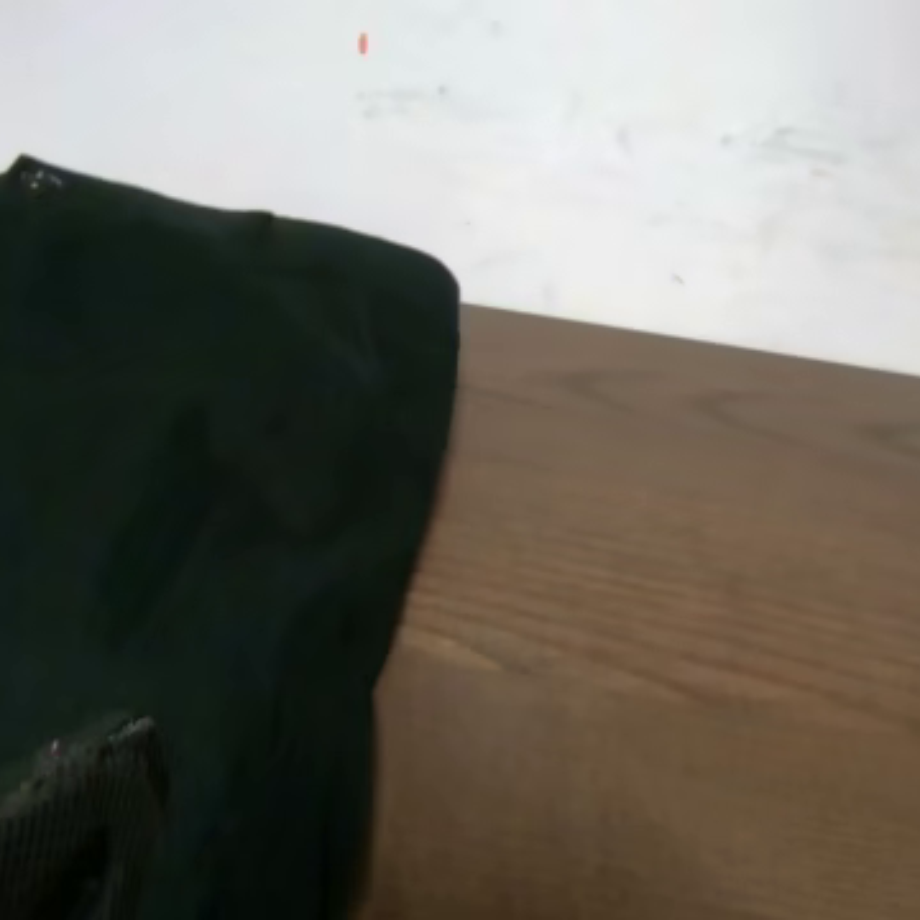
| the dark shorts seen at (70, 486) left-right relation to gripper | left |
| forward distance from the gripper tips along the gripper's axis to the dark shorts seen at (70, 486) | 169 mm |
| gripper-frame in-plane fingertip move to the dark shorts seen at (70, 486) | left: 161 mm, then down: 55 mm |
